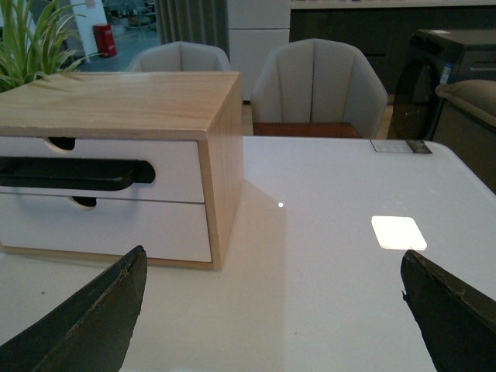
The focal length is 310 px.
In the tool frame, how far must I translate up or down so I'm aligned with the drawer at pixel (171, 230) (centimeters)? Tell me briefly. Shift 17.7 centimetres down.
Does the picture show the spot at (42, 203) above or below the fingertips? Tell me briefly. The spot at (42, 203) appears above the fingertips in the picture.
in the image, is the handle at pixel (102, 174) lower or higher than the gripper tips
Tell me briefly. The handle at pixel (102, 174) is higher in the image.
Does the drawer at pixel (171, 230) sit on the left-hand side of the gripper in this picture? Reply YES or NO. YES
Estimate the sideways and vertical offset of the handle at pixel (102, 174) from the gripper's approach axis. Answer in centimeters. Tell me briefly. You'd move 16.8 centimetres left and 8.5 centimetres down.
